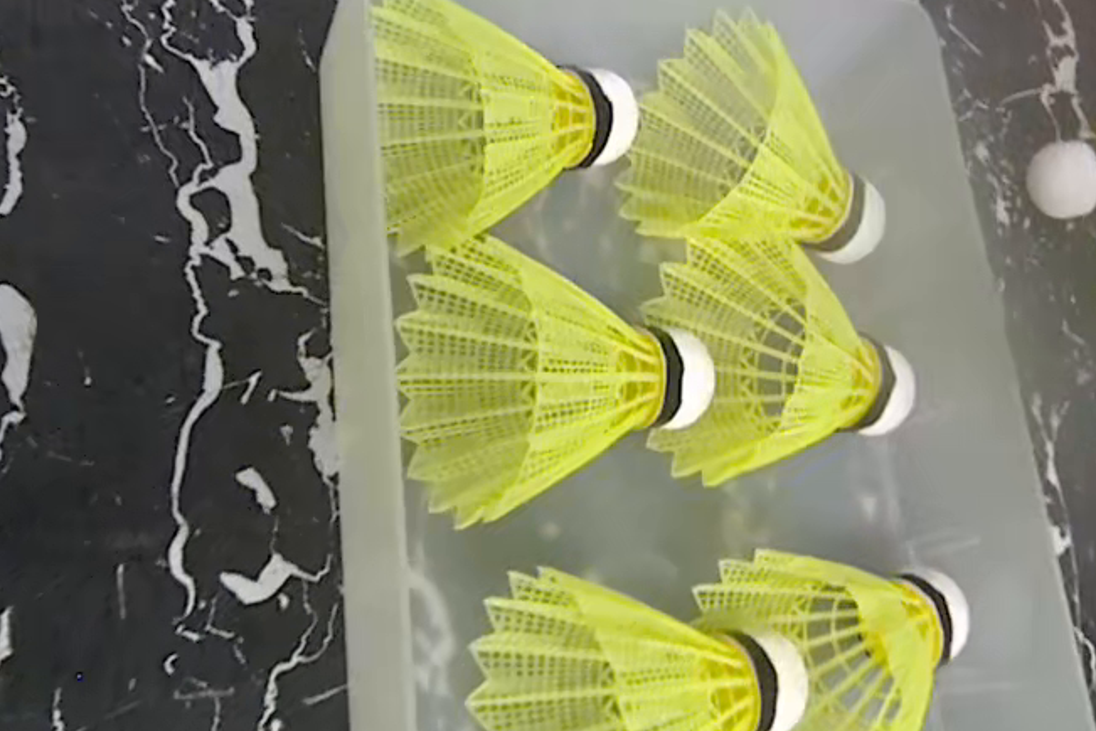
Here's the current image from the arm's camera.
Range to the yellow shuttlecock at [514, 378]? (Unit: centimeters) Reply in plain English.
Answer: Its depth is about 24.9 cm.
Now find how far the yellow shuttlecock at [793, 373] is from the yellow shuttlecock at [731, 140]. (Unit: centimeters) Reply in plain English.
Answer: It comes to 6.2 cm.
